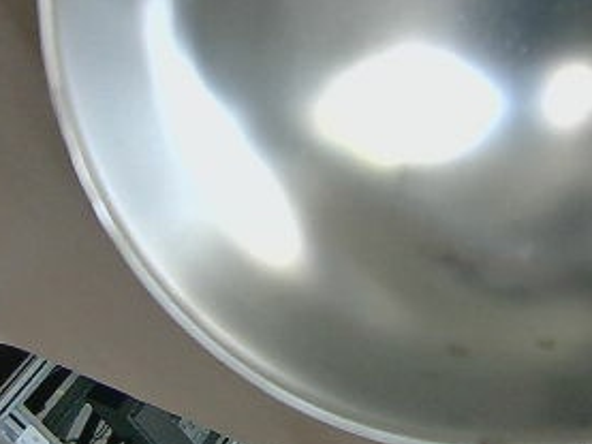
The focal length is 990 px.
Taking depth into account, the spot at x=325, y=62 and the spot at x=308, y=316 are 1.1 inches apart.
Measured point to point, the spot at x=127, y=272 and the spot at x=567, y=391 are 32.4 inches apart.
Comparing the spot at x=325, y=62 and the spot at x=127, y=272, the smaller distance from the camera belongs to the spot at x=325, y=62.
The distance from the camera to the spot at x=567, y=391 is 4.1 inches.
